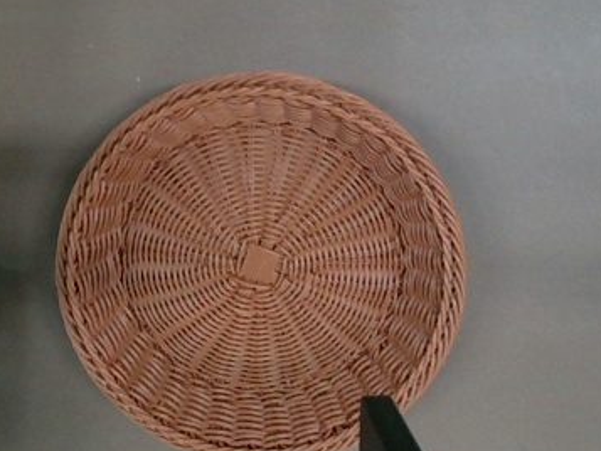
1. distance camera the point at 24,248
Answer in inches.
Around 20.3 inches
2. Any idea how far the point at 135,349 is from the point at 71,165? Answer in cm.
Around 15.2 centimetres
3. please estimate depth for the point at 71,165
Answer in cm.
Around 50.1 centimetres
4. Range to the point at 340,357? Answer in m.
Around 0.525 metres
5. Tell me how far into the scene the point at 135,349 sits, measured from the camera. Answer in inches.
Around 20.1 inches
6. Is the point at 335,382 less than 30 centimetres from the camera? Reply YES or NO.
NO
